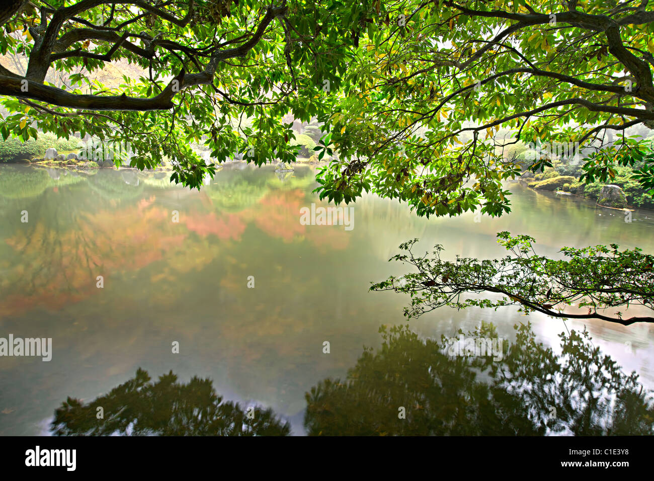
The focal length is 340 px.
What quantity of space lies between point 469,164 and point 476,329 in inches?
130

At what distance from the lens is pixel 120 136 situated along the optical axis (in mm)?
5715

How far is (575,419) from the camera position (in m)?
4.26

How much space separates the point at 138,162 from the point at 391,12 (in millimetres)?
4394

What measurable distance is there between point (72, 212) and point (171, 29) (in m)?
12.0

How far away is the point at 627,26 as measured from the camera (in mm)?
4426

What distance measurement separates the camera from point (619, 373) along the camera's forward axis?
16.7 feet

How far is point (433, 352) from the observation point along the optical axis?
18.5 ft

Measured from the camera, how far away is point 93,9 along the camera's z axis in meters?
5.18

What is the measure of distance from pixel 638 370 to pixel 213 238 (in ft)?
36.2

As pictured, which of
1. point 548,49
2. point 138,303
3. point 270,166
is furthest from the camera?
point 270,166

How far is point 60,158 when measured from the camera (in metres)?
31.0

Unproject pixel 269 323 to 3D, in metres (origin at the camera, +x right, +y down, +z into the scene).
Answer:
(-1.10, 1.60, 6.56)

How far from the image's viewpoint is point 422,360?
5406mm

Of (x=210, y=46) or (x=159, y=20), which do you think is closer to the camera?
(x=210, y=46)

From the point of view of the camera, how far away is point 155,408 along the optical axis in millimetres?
4320

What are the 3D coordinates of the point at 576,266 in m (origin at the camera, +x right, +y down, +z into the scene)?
(3.38, 0.36, 4.61)

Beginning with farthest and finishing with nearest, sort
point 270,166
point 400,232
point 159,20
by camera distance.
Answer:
point 270,166
point 400,232
point 159,20

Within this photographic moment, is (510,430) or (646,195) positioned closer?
(510,430)

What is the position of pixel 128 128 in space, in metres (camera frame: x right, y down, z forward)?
(-3.32, -1.87, 5.68)

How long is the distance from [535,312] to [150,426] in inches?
275

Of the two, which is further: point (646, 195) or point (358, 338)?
point (646, 195)

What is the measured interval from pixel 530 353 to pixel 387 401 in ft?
9.21
